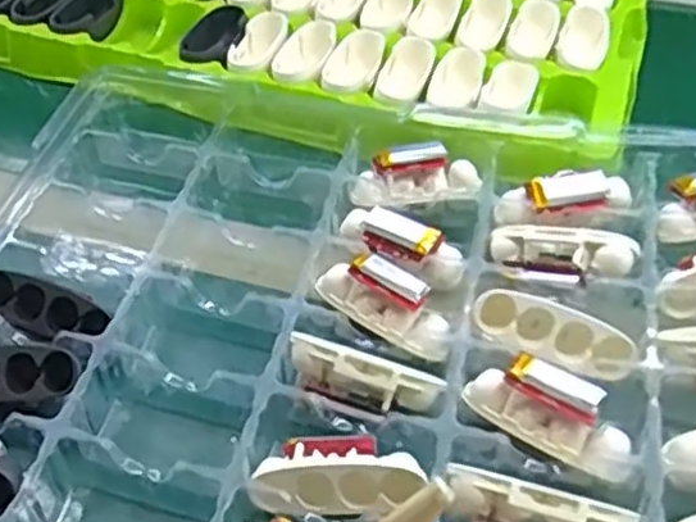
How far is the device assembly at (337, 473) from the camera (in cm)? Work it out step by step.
Endpoints: (249, 477), (427, 482)
Physical size ≈ 6.7 cm
Size in pixels = √((427 − 249)² + (482 − 477)²) = 178 px
Focal length ≈ 840 px
Distance from the camera = focal length × physical size / size in pixels = 840 × 6.7 / 178 = 31.6 cm
